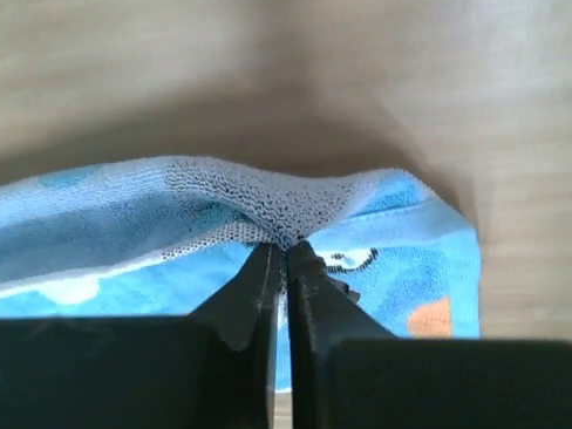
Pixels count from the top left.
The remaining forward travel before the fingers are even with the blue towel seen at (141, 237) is 0.016 metres.
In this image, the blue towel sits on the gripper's left.
